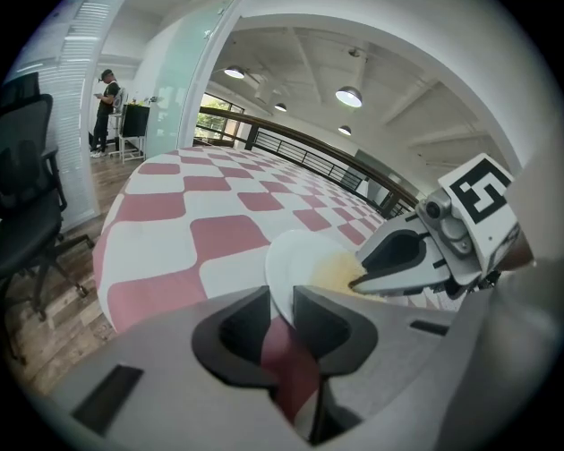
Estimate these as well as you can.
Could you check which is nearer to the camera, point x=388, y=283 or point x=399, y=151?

point x=388, y=283

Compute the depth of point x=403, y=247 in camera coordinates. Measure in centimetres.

13.0 cm

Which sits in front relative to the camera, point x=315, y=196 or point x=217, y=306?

point x=217, y=306

